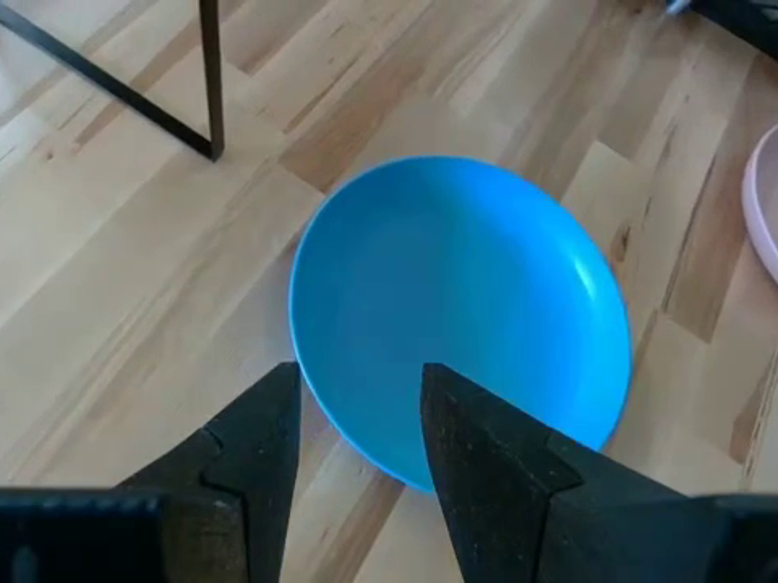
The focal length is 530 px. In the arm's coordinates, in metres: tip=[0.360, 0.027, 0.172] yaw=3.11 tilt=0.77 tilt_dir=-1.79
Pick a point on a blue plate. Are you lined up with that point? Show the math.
Blue plate: pixel (451, 274)
Spot straight below the gripper: (279, 466)
Offset right in the picture ≈ 0.102 m
Offset up in the picture ≈ 0.115 m
Picture right, in the arm's axes = (cos(yaw), sin(yaw)) = (cos(3.11), sin(3.11)) = (-1.000, 0.032)
Picture up, in the arm's axes = (-sin(yaw), cos(yaw)) = (-0.032, -1.000)
Move = offset right · picture right + offset up · picture up = 0.102 · (-1.000, 0.032) + 0.115 · (-0.032, -1.000) = (-0.106, -0.112) m
Target = tip + move = (0.360, 0.027) + (-0.106, -0.112) = (0.254, -0.085) m
Distance to move = √((-0.106)² + (-0.112)²) = 0.154 m
Lined up (within 0.02 m)? 0.154 ≥ 0.02, so no
